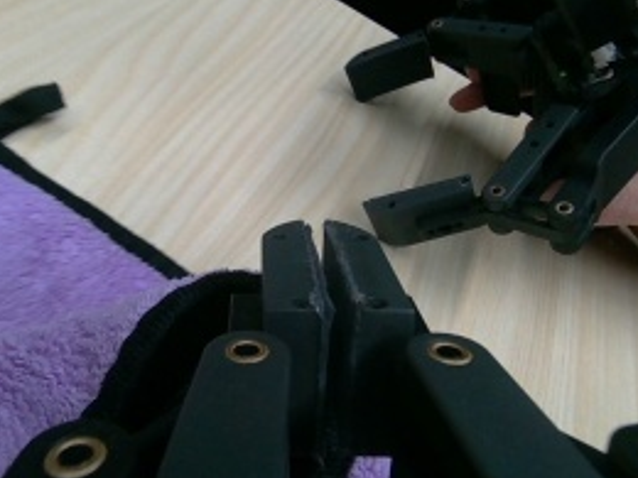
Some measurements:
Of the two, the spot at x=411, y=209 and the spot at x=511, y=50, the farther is the spot at x=511, y=50.
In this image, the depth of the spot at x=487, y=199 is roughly 19 cm.
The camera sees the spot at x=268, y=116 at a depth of 24 cm.
